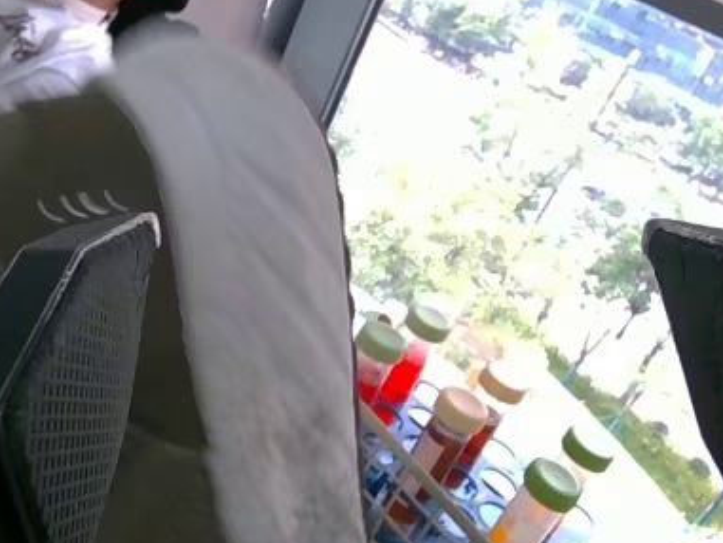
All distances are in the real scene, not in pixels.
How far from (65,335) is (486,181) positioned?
955 mm

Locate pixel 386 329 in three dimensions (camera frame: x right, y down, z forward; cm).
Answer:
(2.1, 4.9, 63.9)

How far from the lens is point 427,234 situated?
1066 millimetres

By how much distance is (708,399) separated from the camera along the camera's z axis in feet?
0.29

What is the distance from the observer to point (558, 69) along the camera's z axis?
909 mm

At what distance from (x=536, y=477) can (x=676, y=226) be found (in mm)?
491

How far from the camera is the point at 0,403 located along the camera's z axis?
0.06 m

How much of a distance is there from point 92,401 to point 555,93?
914 mm

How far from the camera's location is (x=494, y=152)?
0.99 metres

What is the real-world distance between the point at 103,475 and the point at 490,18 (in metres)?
0.96

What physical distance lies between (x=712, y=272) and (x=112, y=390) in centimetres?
7.2

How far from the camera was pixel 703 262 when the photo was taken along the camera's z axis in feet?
0.30

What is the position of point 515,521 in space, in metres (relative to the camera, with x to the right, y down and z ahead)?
(0.112, 0.182, 0.553)

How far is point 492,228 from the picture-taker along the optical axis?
3.278 feet

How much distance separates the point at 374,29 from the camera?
1.08 m

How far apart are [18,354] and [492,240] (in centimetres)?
95.8

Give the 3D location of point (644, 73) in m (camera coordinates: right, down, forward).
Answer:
(0.326, -0.229, 0.839)

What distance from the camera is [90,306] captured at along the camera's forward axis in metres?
0.08
